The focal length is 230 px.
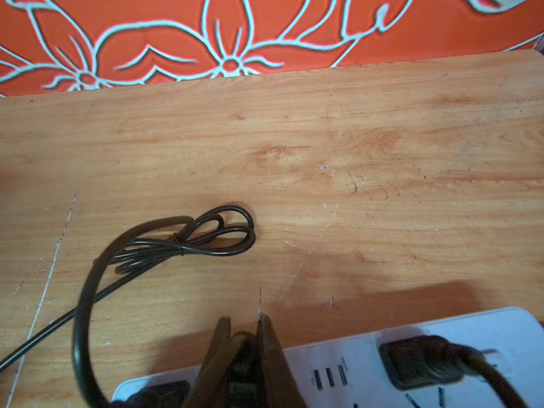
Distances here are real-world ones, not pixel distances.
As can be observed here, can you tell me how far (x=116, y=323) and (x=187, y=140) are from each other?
18.1cm

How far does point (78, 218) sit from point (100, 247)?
0.043 meters

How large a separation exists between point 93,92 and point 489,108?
0.512 m

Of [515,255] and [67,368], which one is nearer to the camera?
[67,368]

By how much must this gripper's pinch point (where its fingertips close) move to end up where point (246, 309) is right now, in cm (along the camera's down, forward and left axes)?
(2.1, 6.8, 0.8)

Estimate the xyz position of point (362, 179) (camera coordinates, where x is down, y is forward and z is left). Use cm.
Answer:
(-2.2, 22.7, -8.4)

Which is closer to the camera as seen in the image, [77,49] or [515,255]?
[515,255]

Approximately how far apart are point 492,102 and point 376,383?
12.62 inches

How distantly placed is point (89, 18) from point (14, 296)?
13.26 inches

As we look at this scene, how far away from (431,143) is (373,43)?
0.643ft

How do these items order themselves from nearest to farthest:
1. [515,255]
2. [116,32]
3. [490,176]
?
[515,255] < [490,176] < [116,32]

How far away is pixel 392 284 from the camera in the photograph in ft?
0.579

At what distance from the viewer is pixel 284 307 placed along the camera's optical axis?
165mm

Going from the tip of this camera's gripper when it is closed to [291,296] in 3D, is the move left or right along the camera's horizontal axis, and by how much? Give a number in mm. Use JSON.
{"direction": "right", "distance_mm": 24}

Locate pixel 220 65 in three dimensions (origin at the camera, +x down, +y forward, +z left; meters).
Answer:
(-0.202, 0.345, 0.083)

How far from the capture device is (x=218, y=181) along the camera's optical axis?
225 millimetres

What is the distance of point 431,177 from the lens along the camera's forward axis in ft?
0.753

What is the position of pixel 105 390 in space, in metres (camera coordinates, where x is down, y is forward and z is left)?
(0.110, 0.135, 0.106)

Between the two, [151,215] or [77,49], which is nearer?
[151,215]

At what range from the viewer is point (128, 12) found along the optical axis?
0.937ft

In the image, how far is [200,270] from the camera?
6.95 inches

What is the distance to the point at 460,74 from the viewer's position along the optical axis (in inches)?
12.59

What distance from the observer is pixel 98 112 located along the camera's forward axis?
0.287m

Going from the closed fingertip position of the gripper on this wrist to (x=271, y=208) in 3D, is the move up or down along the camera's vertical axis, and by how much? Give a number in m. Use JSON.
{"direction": "up", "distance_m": 0.045}

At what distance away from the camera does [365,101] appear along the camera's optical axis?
29.2 cm

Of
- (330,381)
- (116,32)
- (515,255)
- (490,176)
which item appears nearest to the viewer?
(330,381)

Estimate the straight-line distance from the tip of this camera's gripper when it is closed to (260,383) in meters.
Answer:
0.022
